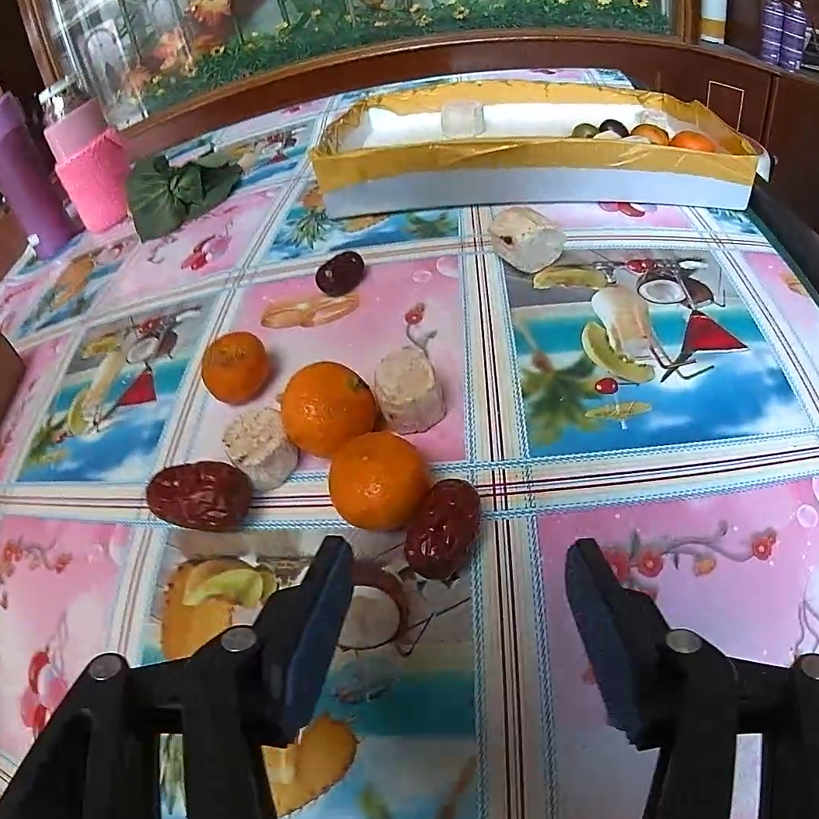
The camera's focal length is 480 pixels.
width (the orange seen at (379, 476)): 3 centimetres
lens-to-orange seen at (379, 476) distance: 14 centimetres
